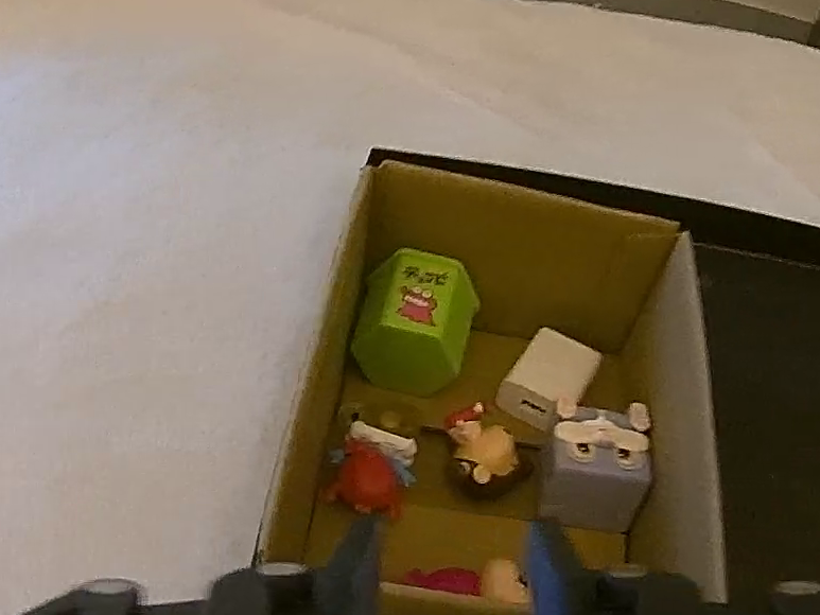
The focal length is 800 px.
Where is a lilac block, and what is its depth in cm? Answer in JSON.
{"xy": [596, 471], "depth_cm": 31.6}
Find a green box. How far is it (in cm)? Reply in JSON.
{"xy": [414, 320], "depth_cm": 34.2}
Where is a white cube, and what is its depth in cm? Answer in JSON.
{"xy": [548, 376], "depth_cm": 36.9}
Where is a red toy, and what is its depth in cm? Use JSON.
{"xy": [366, 475], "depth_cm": 32.3}
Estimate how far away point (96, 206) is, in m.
0.441
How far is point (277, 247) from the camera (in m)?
0.437
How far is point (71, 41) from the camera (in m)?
0.545
